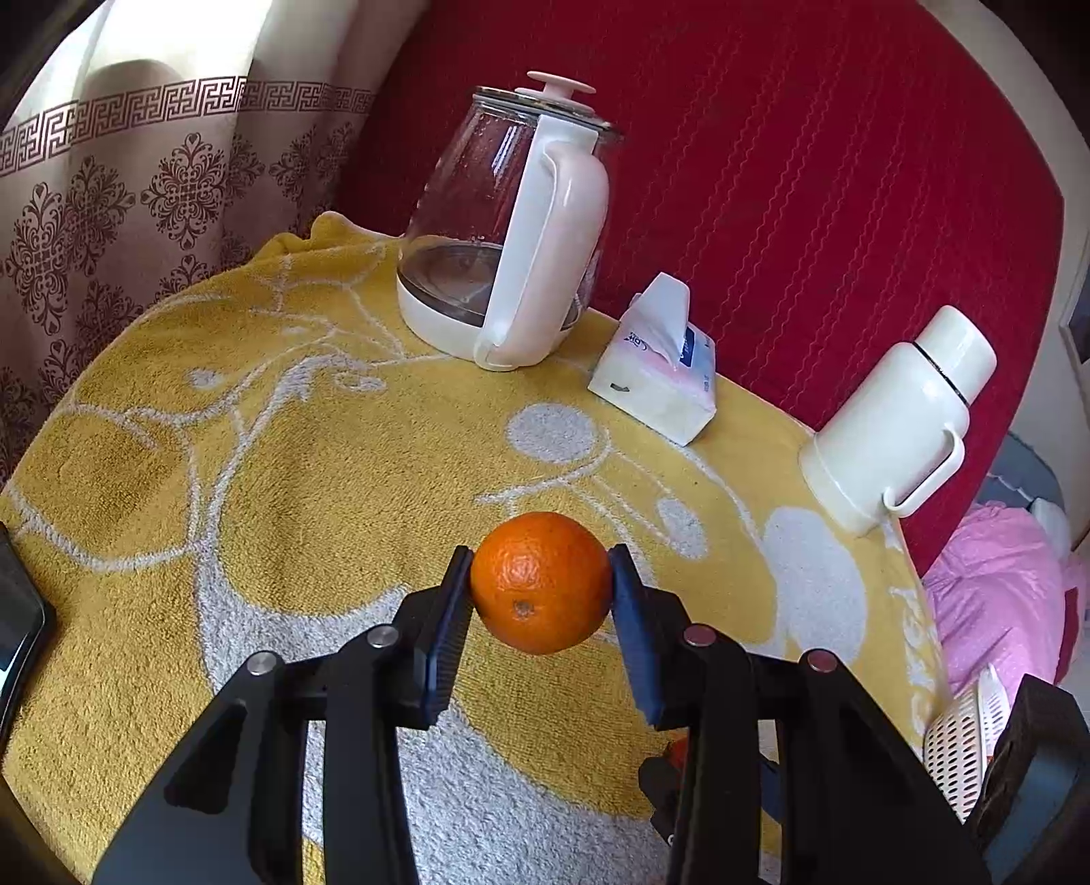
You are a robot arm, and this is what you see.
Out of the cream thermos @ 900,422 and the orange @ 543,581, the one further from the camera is the cream thermos.
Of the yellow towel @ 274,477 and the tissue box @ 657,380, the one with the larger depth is the tissue box.
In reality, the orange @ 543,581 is 3.8 cm wide.
